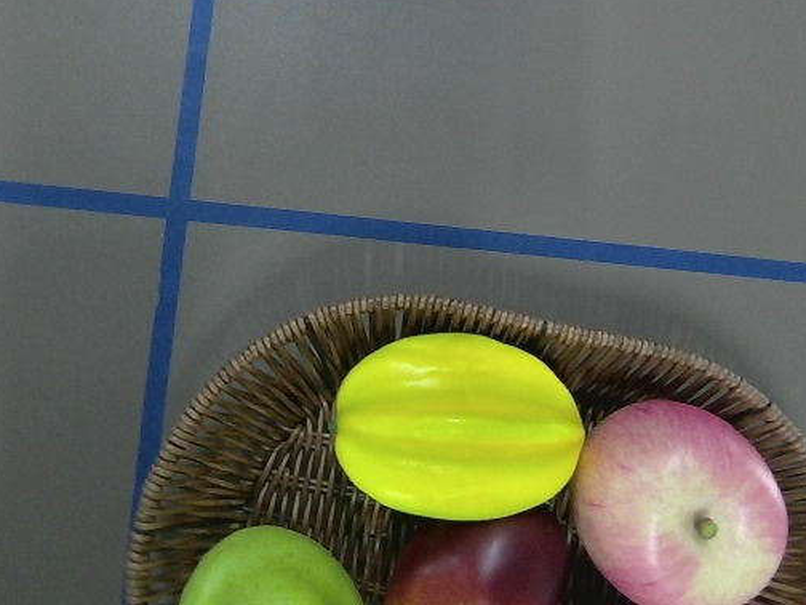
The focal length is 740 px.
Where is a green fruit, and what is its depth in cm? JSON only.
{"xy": [267, 573], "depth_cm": 27.9}
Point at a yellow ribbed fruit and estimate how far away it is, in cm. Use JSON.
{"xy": [456, 423], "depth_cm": 28.8}
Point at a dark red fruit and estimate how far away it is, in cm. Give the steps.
Location: (478, 567)
Edge pixels: (402, 557), (568, 557)
Apparent size = 568 - 402 = 166 px
Physical size: about 6.8 cm
Depth = focal length * physical size / apparent size = 740 * 6.8 / 166 = 30.3 cm
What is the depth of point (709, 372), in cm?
31.8
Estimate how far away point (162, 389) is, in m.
0.345
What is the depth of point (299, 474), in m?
0.339
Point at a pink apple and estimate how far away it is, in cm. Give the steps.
Location: (678, 501)
Edge pixels: (574, 502), (784, 502)
Apparent size = 784 - 574 = 210 px
Physical size: about 8.0 cm
Depth = focal length * physical size / apparent size = 740 * 8.0 / 210 = 28.2 cm
